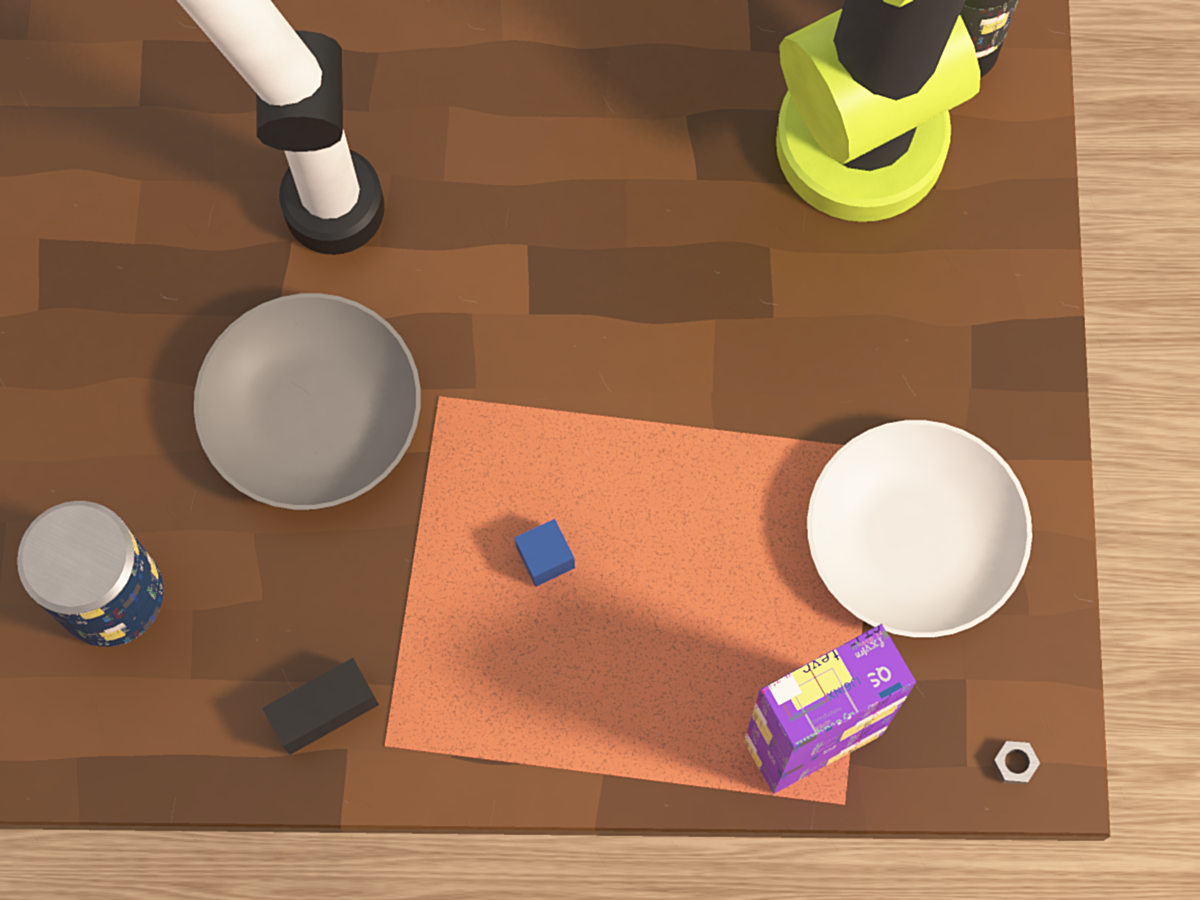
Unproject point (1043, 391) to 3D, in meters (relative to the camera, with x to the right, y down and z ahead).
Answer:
(0.307, -0.041, 1.627)

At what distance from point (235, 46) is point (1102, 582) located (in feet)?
4.491

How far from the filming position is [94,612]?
1.485m

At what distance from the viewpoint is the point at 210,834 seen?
7.853 feet

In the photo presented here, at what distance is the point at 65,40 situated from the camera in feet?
5.605

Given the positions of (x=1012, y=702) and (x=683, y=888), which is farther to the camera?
(x=683, y=888)

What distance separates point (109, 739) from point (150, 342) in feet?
0.918

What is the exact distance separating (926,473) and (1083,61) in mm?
1167

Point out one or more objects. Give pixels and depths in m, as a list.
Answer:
- nut (1027,756): 1.544 m
- bowl (307,401): 1.625 m

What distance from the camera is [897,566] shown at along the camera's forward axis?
1.587 m

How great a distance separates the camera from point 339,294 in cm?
165.1

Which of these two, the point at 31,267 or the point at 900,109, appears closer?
the point at 900,109

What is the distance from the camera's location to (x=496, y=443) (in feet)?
5.307

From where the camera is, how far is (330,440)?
1.616 m

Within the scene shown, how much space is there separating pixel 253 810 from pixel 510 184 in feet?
1.557

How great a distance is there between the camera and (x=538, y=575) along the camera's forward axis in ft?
5.125

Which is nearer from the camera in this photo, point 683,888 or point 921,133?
point 921,133

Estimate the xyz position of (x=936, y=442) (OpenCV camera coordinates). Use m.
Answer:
(0.229, -0.005, 1.595)
